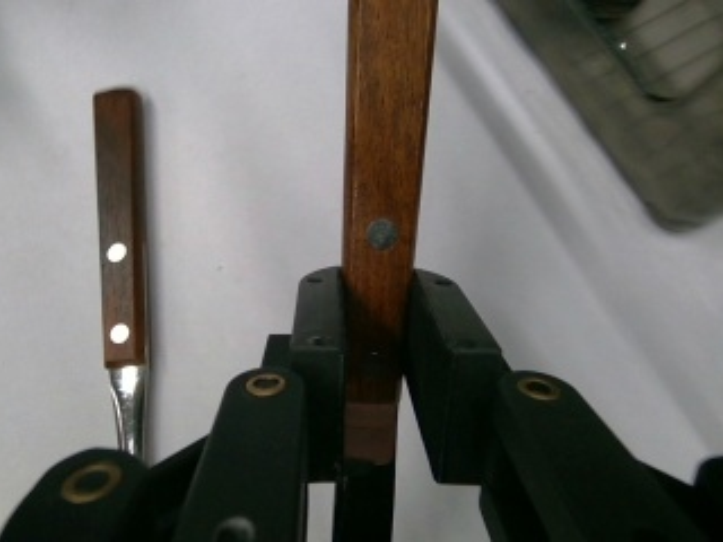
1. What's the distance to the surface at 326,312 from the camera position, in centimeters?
roughly 8.1 centimeters
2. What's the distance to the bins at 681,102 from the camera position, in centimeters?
roughly 13.6 centimeters
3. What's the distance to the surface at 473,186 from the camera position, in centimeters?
roughly 17.1 centimeters
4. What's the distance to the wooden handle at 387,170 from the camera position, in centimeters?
roughly 8.3 centimeters
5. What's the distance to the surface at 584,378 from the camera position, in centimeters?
roughly 15.9 centimeters
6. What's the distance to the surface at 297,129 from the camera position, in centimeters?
roughly 17.4 centimeters
